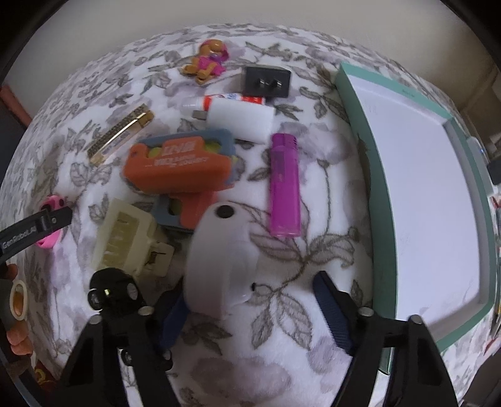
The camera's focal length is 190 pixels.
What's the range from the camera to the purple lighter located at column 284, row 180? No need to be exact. Around 13 centimeters
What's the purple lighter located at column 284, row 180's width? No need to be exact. Around 2 centimeters
